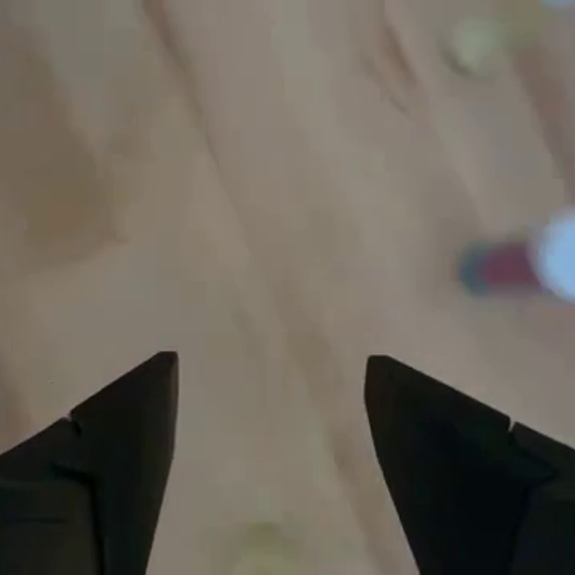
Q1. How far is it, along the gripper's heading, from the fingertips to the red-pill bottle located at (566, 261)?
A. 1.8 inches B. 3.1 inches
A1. A

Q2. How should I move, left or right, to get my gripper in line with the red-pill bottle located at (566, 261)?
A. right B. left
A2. A

